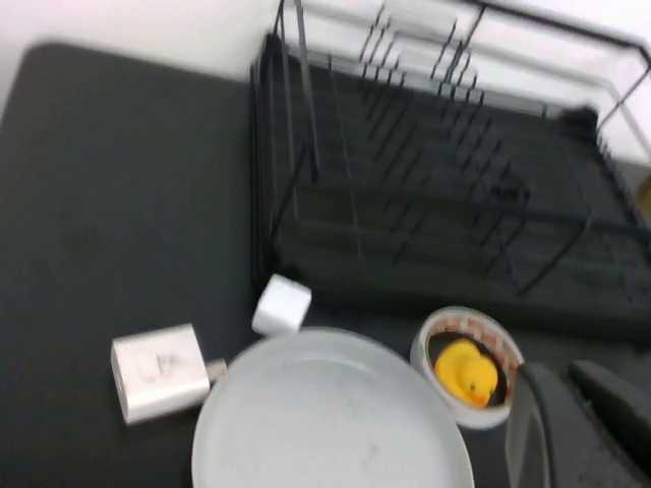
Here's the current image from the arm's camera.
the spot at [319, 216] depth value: 555 millimetres
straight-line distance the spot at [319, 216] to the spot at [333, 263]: 62 millimetres
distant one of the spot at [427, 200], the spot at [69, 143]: the spot at [69, 143]
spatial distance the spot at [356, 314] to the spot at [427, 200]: 128 millimetres
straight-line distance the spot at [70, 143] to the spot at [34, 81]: 90 millimetres
